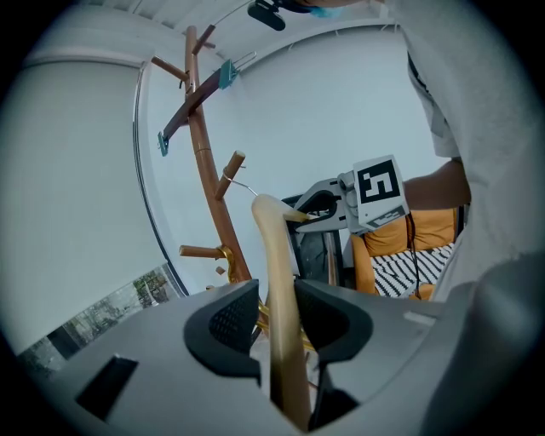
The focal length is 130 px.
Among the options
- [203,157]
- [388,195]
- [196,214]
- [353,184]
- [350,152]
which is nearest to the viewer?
[388,195]

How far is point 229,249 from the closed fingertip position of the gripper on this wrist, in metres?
0.158

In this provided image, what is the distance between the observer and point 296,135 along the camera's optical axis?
116.7cm

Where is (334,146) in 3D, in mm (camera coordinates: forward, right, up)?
(1061, 568, 673)

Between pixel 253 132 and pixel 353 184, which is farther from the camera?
pixel 253 132

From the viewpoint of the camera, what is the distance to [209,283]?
0.703 metres

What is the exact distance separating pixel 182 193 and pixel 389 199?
0.839 metres

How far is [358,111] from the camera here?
0.874m

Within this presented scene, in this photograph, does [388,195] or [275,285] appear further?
[388,195]

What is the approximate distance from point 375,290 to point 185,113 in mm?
1172

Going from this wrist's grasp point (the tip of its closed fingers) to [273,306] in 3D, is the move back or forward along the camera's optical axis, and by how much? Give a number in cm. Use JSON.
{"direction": "back", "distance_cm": 2.9}

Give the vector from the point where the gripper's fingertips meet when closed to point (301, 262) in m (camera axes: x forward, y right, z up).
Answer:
(0.999, 0.234, -0.360)

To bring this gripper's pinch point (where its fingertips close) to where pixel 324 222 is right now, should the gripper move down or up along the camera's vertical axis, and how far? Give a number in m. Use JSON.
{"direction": "up", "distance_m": 0.043}

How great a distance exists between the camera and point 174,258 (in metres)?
0.663

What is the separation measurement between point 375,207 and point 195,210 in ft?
2.664

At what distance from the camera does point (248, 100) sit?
1231 millimetres

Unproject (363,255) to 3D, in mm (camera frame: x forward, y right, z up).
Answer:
(829, 666, -292)

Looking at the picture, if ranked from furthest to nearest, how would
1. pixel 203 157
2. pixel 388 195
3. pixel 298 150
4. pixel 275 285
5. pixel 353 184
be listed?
pixel 298 150 → pixel 203 157 → pixel 353 184 → pixel 388 195 → pixel 275 285

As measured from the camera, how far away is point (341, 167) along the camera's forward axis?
1088 millimetres

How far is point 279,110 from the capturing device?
1.150m

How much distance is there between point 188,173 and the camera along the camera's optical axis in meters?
0.678

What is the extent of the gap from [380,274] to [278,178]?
1274 mm

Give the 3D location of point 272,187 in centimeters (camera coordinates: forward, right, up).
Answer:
(140.9, -2.3, 32.7)

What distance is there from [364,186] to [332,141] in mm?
1204

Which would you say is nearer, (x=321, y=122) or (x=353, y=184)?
(x=353, y=184)

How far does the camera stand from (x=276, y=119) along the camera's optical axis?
1.192 metres

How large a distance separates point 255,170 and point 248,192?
35.1 centimetres
